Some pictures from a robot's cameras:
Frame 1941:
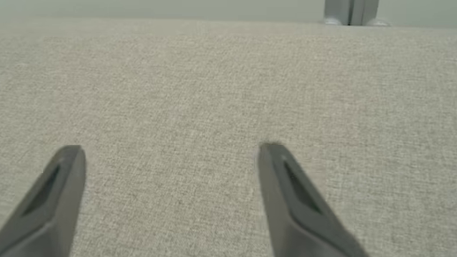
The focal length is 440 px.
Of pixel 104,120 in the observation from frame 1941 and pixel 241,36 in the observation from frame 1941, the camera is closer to pixel 104,120 in the observation from frame 1941.
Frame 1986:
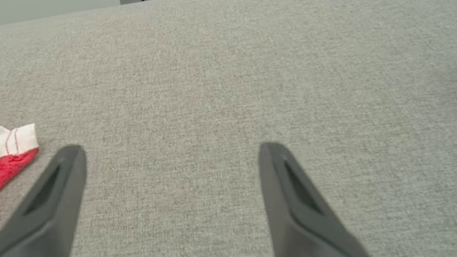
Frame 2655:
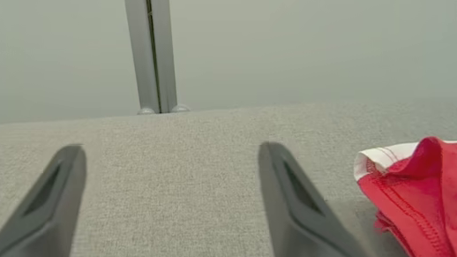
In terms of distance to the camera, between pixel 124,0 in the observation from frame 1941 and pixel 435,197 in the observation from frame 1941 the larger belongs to pixel 124,0 in the observation from frame 1941.
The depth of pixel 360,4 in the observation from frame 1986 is 360 mm.
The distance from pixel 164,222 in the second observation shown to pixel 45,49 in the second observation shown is 220 mm.
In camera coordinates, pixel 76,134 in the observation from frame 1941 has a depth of 272 mm.
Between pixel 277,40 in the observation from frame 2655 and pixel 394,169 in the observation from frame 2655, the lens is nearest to pixel 394,169 in the observation from frame 2655.
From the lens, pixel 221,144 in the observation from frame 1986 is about 238 mm away.
